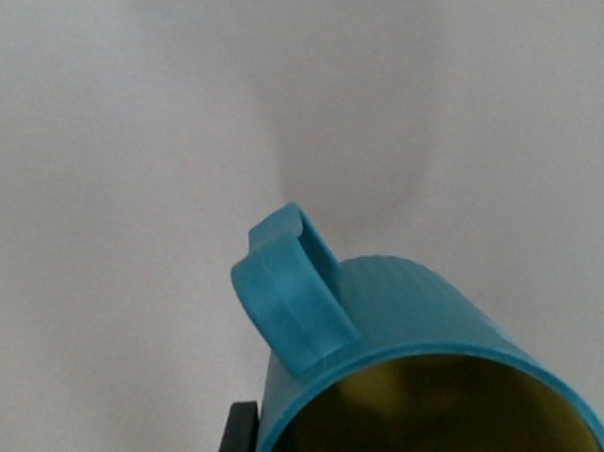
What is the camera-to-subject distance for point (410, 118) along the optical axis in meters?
0.294

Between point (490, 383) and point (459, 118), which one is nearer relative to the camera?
point (490, 383)

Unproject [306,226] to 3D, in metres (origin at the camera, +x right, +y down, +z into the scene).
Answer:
(0.001, 0.000, 0.183)

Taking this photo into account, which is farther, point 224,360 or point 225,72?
point 224,360

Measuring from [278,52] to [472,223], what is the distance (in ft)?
0.453

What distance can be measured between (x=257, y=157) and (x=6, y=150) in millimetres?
122

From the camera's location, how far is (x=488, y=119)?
0.300 m

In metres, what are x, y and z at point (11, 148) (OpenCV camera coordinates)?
(-0.142, -0.038, 0.275)

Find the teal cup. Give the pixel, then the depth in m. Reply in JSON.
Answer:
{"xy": [428, 417], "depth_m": 0.206}

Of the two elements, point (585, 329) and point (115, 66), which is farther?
point (585, 329)

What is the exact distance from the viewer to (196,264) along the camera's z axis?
298 mm

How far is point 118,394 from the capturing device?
12.30 inches

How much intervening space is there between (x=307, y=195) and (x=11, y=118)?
0.150 meters

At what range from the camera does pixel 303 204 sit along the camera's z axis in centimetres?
29.8

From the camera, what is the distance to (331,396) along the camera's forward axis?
210mm

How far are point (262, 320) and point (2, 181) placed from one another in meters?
0.213

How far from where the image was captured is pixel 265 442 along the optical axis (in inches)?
4.74

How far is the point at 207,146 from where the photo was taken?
28.6 centimetres
